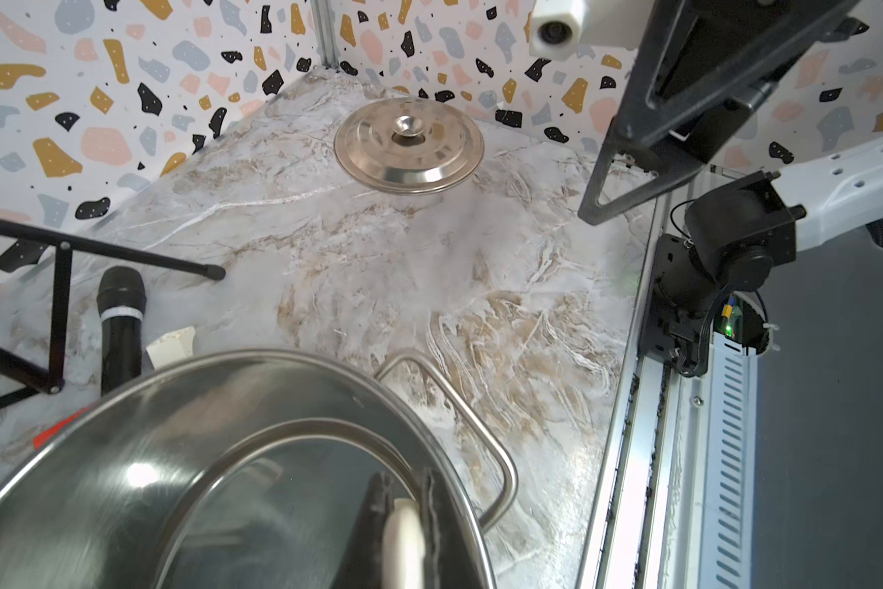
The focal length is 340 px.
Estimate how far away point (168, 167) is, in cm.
58.4
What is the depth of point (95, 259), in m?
0.46
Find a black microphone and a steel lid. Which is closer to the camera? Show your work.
Black microphone: pixel (121, 299), depth ≈ 38.4 cm
Steel lid: pixel (406, 145), depth ≈ 58.5 cm
Depths: 38.4 < 58.5
Closer: black microphone
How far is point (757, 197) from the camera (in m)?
0.33
